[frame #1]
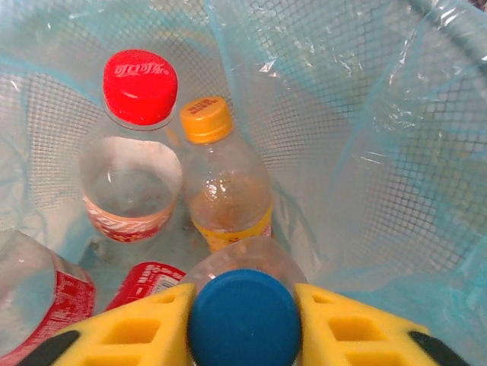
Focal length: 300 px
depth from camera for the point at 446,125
about 10.4 centimeters
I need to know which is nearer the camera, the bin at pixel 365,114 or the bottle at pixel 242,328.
the bottle
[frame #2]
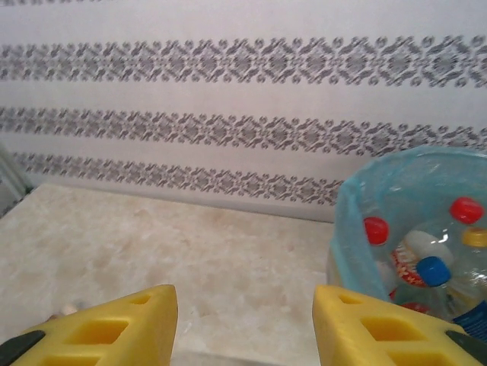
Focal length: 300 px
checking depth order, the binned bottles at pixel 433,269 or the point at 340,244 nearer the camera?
the point at 340,244
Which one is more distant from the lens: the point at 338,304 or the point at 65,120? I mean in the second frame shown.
the point at 65,120
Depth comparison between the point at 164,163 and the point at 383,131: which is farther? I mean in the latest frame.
the point at 164,163
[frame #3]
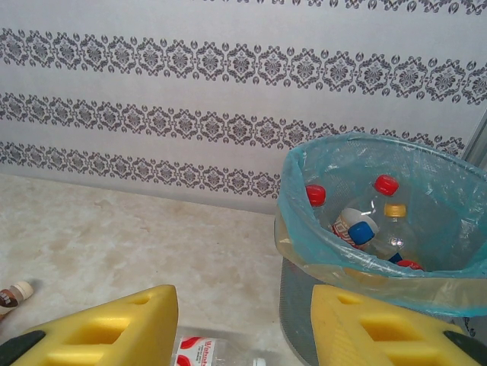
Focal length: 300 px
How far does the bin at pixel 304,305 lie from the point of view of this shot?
about 41.1 centimeters
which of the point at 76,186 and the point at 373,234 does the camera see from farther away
the point at 76,186
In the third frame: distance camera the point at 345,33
about 49.9 centimeters
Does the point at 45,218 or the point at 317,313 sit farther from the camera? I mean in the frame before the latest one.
the point at 45,218
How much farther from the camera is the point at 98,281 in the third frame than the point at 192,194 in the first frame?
37.2 centimeters
